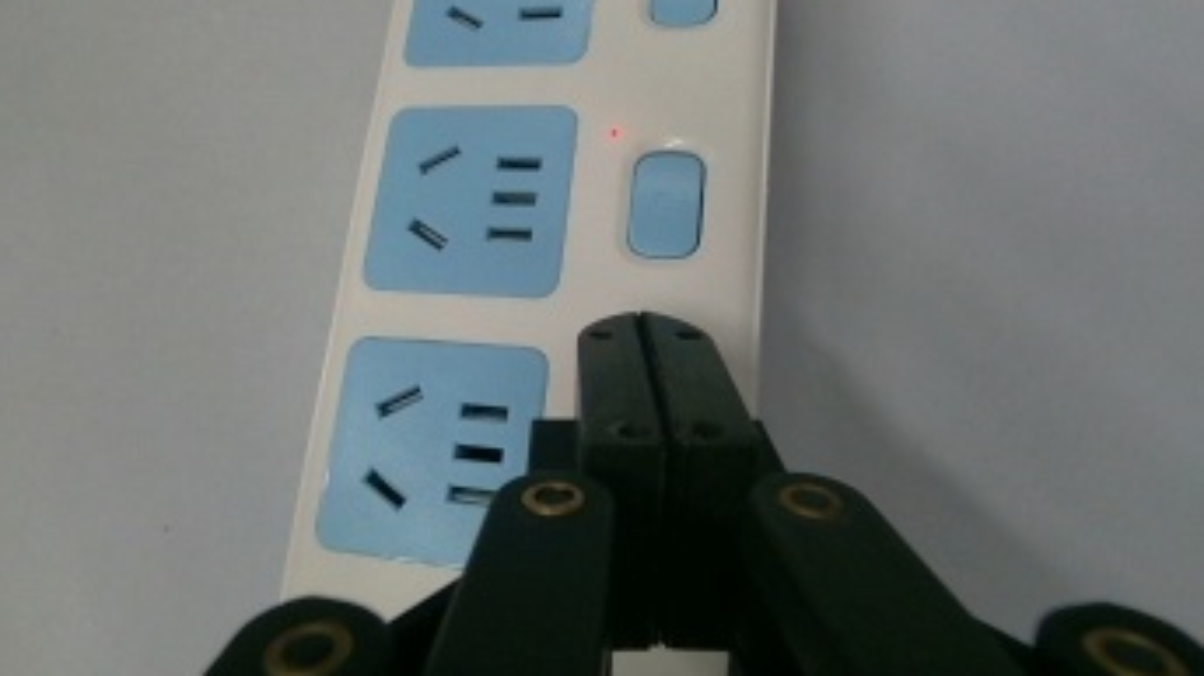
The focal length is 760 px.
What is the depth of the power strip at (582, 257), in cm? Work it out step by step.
True size ≈ 6.8 cm
Edges: (354, 216), (757, 290)
Size in the image = √((757 − 354)² + (290 − 216)²) = 410 px
Depth = focal length × true size ÷ size in the image = 760 × 6.8 ÷ 410 = 12.6 cm
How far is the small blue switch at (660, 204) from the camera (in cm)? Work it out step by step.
True size ≈ 1.1 cm
Edges: (631, 204), (701, 204)
Size in the image = 701 − 631 = 70 px
Depth = focal length × true size ÷ size in the image = 760 × 1.1 ÷ 70 = 11.9 cm
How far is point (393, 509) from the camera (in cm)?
11.7
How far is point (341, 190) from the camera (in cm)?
16.9
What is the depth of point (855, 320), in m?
0.139
